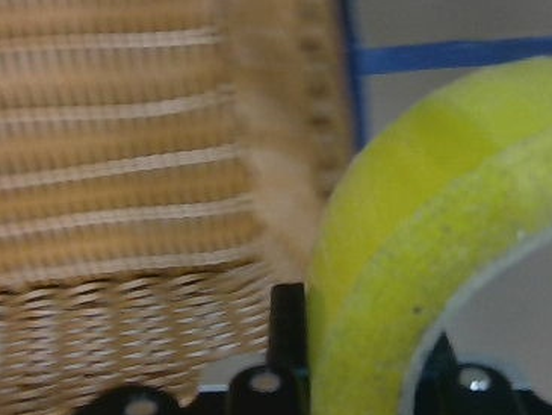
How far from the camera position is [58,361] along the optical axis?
27.5cm

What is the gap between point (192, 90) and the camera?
265mm

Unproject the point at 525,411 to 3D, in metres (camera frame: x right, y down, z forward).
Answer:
(0.037, 0.030, 0.107)

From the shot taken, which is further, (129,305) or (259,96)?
(129,305)

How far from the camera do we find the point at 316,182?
0.228 metres

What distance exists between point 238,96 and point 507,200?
0.569ft

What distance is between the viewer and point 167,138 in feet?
0.896

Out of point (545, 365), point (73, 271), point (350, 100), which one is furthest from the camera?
point (545, 365)

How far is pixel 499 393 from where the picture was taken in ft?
0.356

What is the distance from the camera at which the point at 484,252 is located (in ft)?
0.342

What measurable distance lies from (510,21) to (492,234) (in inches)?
7.25

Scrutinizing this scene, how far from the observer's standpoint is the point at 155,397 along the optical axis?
10.9 centimetres

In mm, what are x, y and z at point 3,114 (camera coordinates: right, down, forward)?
(-104, -36, 272)

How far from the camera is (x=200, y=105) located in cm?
26.7

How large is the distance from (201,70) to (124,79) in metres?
0.029

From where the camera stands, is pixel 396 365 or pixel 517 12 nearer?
pixel 396 365

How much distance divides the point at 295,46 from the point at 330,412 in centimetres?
12.9

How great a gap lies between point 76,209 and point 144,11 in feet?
0.277

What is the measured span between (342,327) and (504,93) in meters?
0.051

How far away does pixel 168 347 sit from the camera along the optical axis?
27.2 centimetres

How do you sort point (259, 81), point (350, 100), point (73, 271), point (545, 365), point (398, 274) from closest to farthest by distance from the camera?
point (398, 274) < point (259, 81) < point (350, 100) < point (73, 271) < point (545, 365)

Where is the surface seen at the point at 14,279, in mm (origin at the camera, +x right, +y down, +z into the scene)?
(-108, 29, 299)

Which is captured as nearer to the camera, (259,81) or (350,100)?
(259,81)
